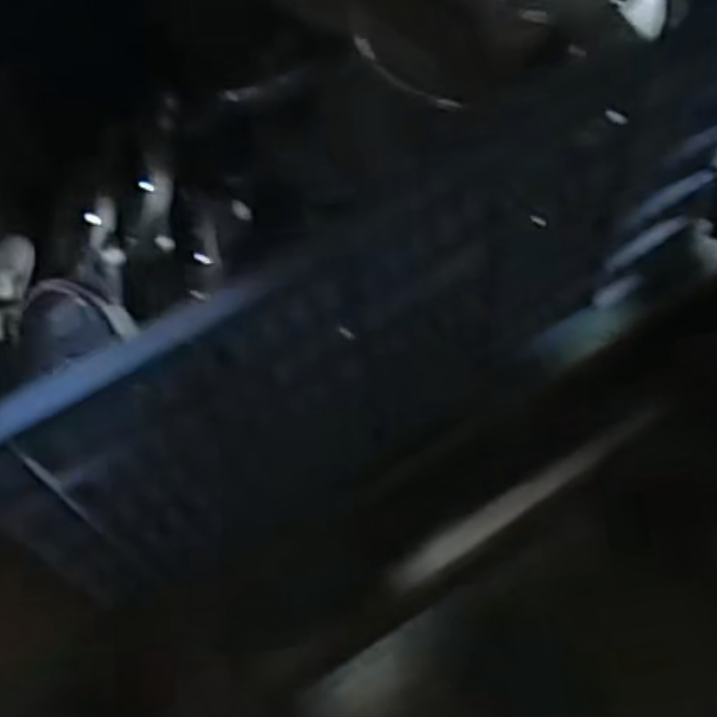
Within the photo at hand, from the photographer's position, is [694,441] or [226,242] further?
[694,441]

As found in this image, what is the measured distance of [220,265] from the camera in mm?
629

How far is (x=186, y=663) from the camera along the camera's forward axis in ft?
4.03

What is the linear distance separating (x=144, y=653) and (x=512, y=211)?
0.85 meters

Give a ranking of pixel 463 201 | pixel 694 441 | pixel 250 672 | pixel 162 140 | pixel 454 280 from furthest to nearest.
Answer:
pixel 694 441 > pixel 250 672 > pixel 162 140 > pixel 454 280 > pixel 463 201

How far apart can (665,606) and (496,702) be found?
274 mm

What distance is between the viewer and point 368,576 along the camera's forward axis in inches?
49.47

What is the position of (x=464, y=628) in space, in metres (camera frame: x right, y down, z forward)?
(0.153, 0.385, 1.435)

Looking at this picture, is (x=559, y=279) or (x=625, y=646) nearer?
(x=559, y=279)

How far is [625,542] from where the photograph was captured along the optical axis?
55.90 inches

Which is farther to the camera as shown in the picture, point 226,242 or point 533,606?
point 533,606

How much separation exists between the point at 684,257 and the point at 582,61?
11.87 inches

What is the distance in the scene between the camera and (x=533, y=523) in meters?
1.45

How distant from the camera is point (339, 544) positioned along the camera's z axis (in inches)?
49.24

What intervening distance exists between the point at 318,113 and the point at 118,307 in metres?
0.19

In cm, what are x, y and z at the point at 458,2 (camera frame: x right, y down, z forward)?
(5.9, -21.3, 57.9)

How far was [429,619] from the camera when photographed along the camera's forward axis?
1448 millimetres

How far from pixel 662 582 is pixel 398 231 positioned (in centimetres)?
103.3

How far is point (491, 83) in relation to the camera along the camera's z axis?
56.0 centimetres

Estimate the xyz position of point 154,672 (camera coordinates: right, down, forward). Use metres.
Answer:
(-0.245, 0.377, 1.232)

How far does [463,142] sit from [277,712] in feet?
2.89

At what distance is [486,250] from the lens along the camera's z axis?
24.45 inches

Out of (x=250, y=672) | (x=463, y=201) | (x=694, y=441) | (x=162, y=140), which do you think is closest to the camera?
(x=463, y=201)
